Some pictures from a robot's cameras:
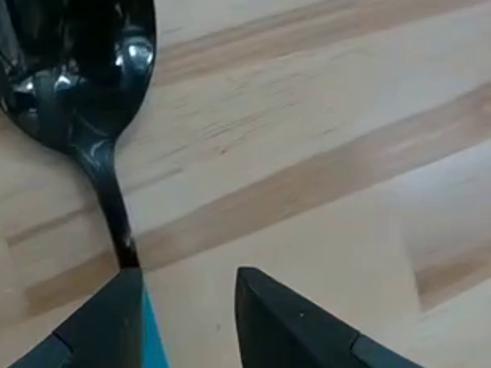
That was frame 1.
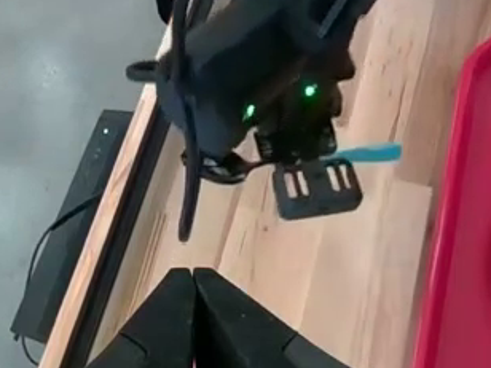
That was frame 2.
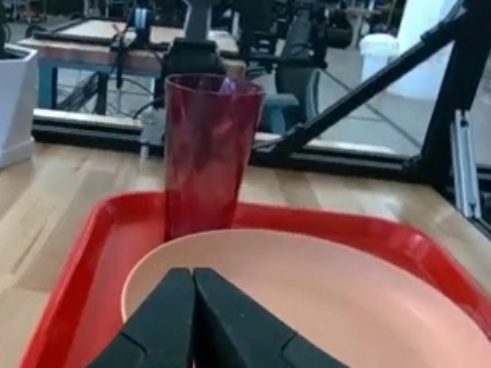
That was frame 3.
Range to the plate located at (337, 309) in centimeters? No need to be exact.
The camera is 44 cm from the plate located at (337, 309).
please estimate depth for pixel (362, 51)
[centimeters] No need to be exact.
Somewhere near 467 cm.
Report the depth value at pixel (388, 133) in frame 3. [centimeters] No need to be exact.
The depth is 347 cm.
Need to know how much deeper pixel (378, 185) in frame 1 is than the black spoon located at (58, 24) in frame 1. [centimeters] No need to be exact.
6 cm more distance.
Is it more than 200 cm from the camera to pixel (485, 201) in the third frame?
No.
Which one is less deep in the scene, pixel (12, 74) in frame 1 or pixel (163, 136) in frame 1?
Pixel (12, 74) in frame 1, I think.
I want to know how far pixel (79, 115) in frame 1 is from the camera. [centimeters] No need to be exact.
Somewhere near 11 cm.
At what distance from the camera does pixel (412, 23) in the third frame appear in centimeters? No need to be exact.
492 cm or so.
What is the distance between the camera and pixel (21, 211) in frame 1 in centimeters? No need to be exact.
Roughly 11 cm.
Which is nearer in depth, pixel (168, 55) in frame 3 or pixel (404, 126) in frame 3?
The nearer one is pixel (168, 55) in frame 3.
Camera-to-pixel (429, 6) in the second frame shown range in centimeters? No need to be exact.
63 cm.
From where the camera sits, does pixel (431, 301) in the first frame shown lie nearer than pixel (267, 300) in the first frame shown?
No.
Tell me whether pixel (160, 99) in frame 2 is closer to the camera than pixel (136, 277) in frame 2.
Yes.
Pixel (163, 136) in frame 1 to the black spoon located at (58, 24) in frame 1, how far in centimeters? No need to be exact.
Estimated: 4 cm.
